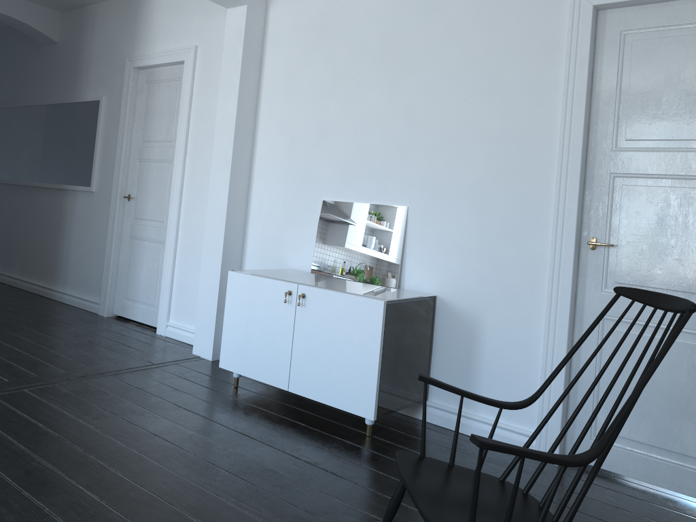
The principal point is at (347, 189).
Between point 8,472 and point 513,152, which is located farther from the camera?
point 513,152

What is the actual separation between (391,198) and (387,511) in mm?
2087

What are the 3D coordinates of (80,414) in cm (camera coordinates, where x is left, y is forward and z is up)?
(138, 310, -117)

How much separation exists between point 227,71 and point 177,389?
2.30 metres

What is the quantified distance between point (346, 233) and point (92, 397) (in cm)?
177

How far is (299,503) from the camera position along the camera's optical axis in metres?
2.37

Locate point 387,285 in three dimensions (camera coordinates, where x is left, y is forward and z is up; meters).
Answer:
(-0.24, 3.68, -0.59)

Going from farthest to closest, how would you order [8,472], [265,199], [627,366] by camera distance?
[265,199] → [627,366] → [8,472]

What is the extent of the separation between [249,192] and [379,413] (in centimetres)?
576

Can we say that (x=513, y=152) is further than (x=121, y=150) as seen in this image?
No

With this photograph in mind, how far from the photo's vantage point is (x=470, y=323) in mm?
3385

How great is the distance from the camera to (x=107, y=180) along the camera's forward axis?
5.79m

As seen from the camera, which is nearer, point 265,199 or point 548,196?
point 548,196

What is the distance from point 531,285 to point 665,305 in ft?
4.46

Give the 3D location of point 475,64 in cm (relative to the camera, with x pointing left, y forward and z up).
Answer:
(-75, 351, 73)

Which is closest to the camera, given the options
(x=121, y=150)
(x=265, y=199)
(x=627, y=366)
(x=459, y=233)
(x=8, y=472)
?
(x=8, y=472)

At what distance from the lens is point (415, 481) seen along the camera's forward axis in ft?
5.78

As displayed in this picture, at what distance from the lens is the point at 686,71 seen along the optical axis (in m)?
2.88

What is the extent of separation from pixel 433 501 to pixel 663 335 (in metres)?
0.83

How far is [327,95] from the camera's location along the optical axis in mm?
4180

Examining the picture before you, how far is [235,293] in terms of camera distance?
12.3ft

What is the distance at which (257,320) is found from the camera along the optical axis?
3622 millimetres

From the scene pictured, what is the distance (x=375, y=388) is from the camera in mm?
3068
